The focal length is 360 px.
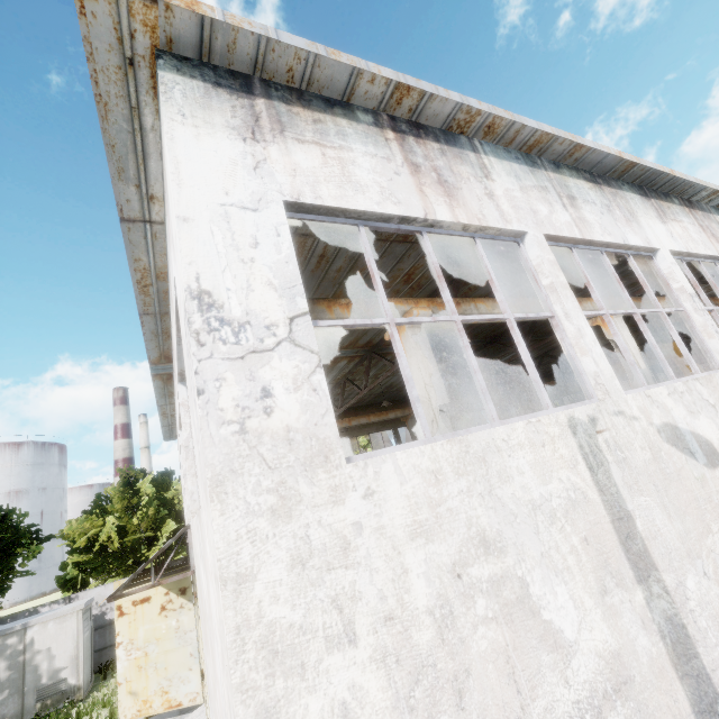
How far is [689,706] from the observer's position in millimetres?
3189

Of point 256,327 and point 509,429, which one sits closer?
point 256,327

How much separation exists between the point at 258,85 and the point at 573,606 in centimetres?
620

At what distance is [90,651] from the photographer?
16.3 meters

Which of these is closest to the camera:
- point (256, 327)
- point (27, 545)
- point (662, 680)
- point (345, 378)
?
point (256, 327)

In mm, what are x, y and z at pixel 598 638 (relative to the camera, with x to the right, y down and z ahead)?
(2048, 2395, 3084)

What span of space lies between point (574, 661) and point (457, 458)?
1.80m

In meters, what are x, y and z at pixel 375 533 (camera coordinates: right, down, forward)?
(0.12, 1.29, 2.67)

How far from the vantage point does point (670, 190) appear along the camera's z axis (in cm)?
895

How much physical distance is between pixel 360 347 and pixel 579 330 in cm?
983

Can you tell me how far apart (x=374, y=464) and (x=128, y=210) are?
5.51 meters

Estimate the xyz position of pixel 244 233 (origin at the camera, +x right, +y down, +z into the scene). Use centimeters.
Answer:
(-104, -115, 326)

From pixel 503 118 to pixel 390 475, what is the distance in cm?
584

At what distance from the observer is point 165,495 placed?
23.2 metres

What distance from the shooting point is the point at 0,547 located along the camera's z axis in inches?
725

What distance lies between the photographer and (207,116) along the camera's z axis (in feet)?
12.0

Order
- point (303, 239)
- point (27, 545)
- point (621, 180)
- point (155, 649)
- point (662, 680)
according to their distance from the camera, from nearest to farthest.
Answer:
1. point (662, 680)
2. point (303, 239)
3. point (621, 180)
4. point (155, 649)
5. point (27, 545)

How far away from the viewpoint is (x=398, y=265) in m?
9.07

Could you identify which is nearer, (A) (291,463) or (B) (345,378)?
(A) (291,463)

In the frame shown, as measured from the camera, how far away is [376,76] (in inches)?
180

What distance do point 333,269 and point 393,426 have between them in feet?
57.4

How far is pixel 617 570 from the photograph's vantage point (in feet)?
11.4

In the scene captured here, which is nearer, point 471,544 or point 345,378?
point 471,544
